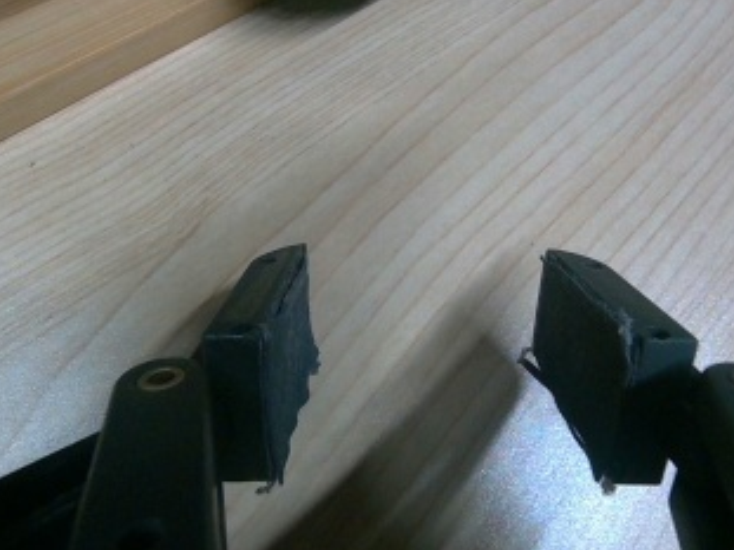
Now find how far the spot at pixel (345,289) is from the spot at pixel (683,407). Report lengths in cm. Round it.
7 cm.
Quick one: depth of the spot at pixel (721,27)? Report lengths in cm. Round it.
16 cm.
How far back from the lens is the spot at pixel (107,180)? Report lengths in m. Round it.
0.12 m.
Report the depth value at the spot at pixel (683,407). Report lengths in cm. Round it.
7 cm.
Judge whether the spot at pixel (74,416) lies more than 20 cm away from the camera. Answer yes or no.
No.
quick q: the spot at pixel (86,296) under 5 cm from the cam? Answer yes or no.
No.
